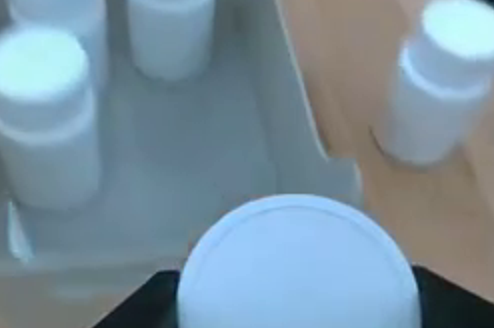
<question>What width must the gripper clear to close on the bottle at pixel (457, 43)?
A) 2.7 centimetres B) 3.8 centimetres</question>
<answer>B</answer>
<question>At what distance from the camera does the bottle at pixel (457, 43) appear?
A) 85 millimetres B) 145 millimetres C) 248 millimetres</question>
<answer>C</answer>
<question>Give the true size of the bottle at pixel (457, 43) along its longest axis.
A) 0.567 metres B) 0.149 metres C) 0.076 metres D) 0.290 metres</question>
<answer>C</answer>
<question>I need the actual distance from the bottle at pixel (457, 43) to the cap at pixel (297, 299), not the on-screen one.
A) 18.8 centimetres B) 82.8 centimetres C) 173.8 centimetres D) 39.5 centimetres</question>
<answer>A</answer>
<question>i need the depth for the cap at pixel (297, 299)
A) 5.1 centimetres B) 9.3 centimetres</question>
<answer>B</answer>
